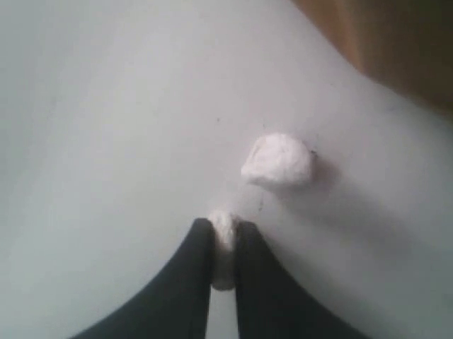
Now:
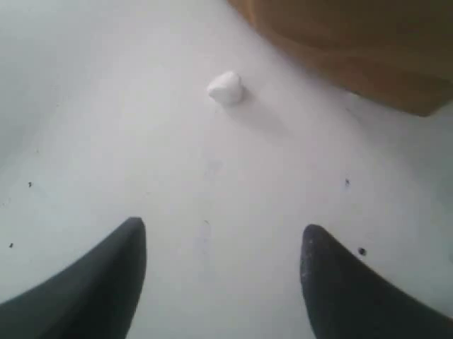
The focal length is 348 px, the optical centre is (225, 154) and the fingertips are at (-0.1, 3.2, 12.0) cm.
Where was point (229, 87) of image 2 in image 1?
[285, 180]
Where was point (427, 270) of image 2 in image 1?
out of view
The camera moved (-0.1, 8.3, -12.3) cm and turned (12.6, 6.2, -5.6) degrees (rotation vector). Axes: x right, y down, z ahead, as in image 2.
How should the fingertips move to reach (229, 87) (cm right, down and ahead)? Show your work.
Match in image 1: (285, 180)
Lens distortion: small
Corrected for the turn = (285, 180) rotated by (-12.6, -6.2, 5.6) degrees = (242, 263)
Parallax in y = 263 − 87 = 176 px
Pixels from centre = 263 − 154 = 109 px
Depth = (focal length × move down − pixels from centre × move ahead) ÷ parallax = (348 × 8.3 − 109 × (-12.3)) ÷ 176 = (2888.4 − (-1340.7)) ÷ 176 = 4229.1 ÷ 176 = 24.0 cm
Right of the camera = (x − centre x) × depth ÷ focal length = (229 − 225) × 24.0 ÷ 348 = 0.3 cm
Down from the camera = (y − centre y) × depth ÷ focal length = (87 − 154) × 24.0 ÷ 348 = -4.6 cm
Offset = (right, down, depth) − fingertips = (0.3, -4.6, 24.0) − (-0.1, 3.2, 12.0) = (0.4, -7.8, 12.0) cm
If I closed now, would that point be between the fingertips? no
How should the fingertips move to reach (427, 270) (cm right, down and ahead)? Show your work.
Match in image 1: out of view, so can't triangulate
Depth by eye ≈ 21.4 cm
Right of the camera ≈ 12.3 cm
Down from the camera ≈ 7.0 cm
Offset = (right, down, depth) − fingertips = (12.3, 7.0, 21.4) − (-0.1, 3.2, 12.0) = (12.4, 3.8, 9.4) cm
If I closed now, would that point be between the fingertips? no
